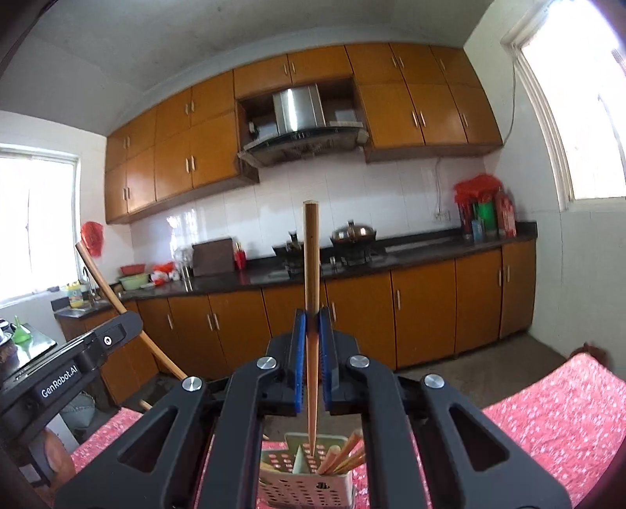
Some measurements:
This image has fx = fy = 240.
Operator: how far between the spot at (501, 351) and the caddy divider at (298, 458)
Robot: Approx. 5.5 feet
Operator: In terms of depth, which comes first from the camera: the spot at (127, 354) or the caddy divider at (298, 458)?
Robot: The caddy divider at (298, 458)
Operator: Estimate the camera's range to the spot at (501, 351).
Robot: Approx. 3.8 feet
Operator: What distance is the spot at (339, 206) from the camera at?
Robot: Approx. 5.9 feet
Operator: How long would a straight line from the spot at (288, 256) to the spot at (127, 354) be?
Robot: Approx. 4.7 feet
Operator: The spot at (441, 99) and the spot at (200, 331): distance?
Robot: Approx. 7.7 feet
